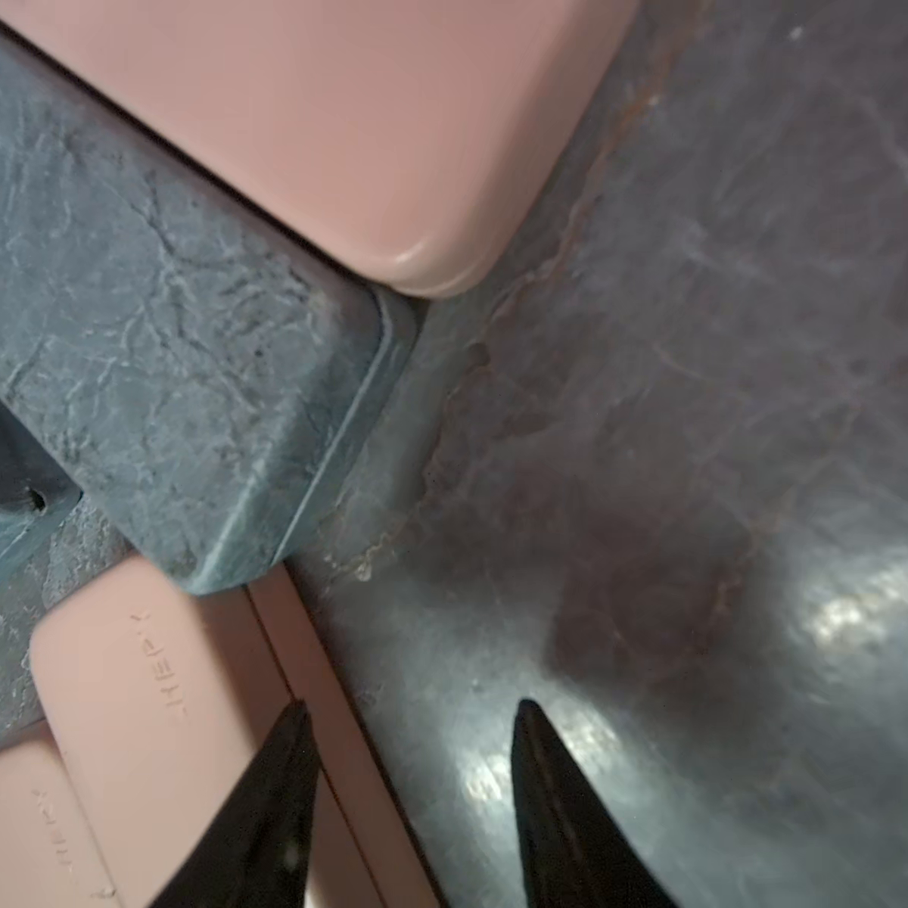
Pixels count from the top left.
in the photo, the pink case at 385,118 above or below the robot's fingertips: above
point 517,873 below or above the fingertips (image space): below
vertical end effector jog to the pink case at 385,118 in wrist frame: 9.5 cm up
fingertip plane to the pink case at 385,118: 2.7 cm
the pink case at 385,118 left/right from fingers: 0.4 cm left
